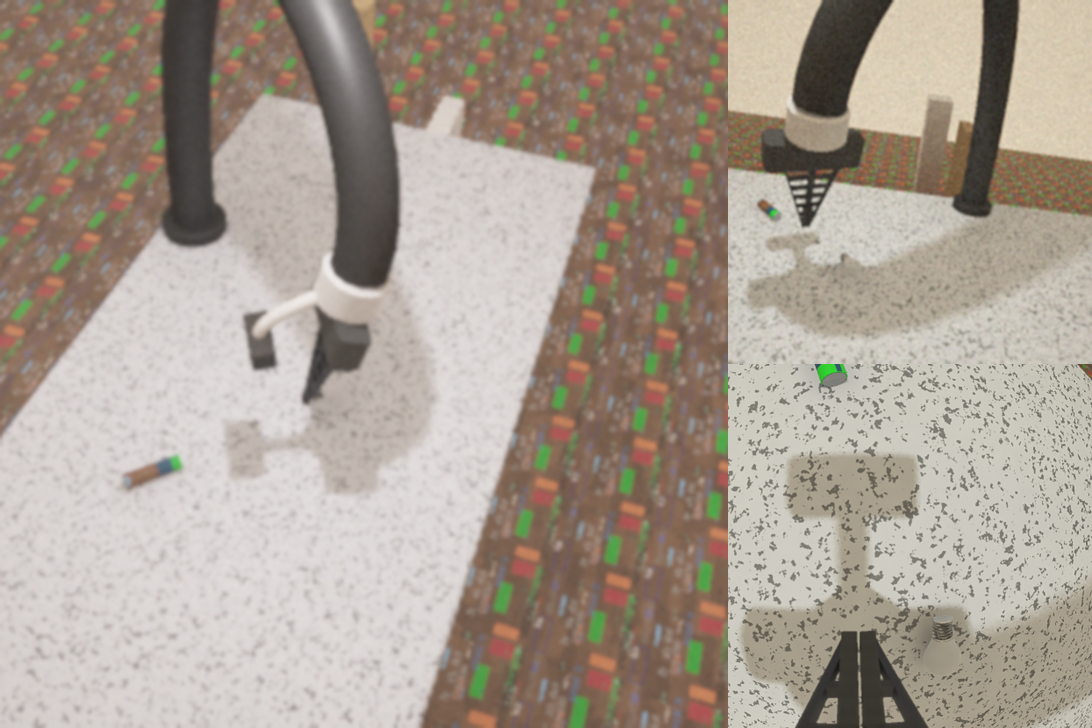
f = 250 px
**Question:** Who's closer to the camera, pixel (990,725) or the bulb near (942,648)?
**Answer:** The bulb near (942,648).

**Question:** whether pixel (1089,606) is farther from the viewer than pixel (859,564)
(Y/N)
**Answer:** Y.

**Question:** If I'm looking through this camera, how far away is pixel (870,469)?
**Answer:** 15.4 centimetres.

